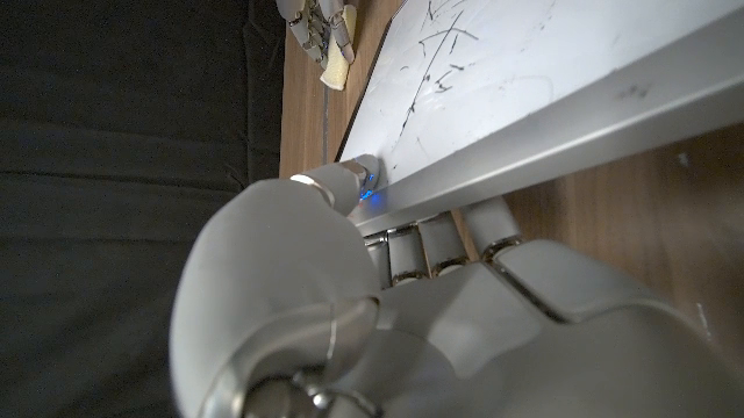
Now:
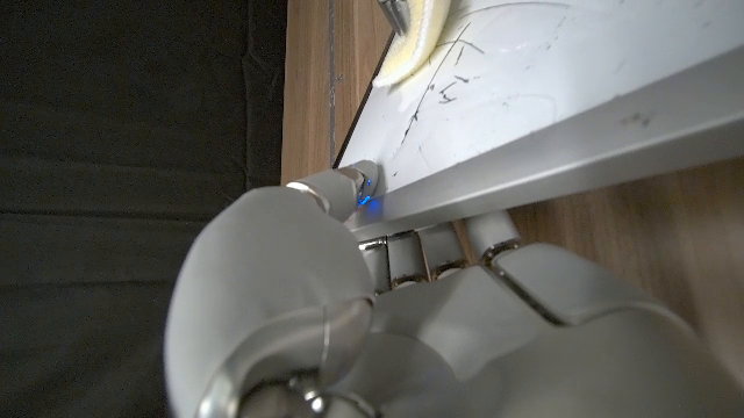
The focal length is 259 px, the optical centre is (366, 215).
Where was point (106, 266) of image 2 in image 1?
[118, 224]
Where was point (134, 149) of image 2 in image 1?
[140, 116]
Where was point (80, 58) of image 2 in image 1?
[86, 23]
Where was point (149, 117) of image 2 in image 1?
[153, 85]
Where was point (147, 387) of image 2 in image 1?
[158, 331]
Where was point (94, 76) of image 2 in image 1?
[100, 42]
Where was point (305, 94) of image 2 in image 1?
[303, 67]
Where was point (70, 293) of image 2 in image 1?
[88, 246]
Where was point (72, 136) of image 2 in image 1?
[82, 101]
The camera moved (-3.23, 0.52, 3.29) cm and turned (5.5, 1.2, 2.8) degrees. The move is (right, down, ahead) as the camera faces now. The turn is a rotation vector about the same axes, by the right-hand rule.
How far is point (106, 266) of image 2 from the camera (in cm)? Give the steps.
Same point in image 1: (118, 224)
Lens distortion: small
With the camera's turn undone = (118, 224) rotated by (-5.5, -1.2, -2.8) degrees = (106, 262)
Disparity in y = 262 - 266 = -4 px, too small to triangulate
Depth ≈ 44.4 cm
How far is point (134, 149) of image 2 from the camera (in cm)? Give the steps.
Same point in image 1: (140, 116)
Lens distortion: small
With the camera's turn undone = (140, 116) rotated by (-5.5, -1.2, -2.8) degrees = (133, 153)
Disparity in y = 153 - 149 = 4 px, too small to triangulate
Depth ≈ 49.8 cm
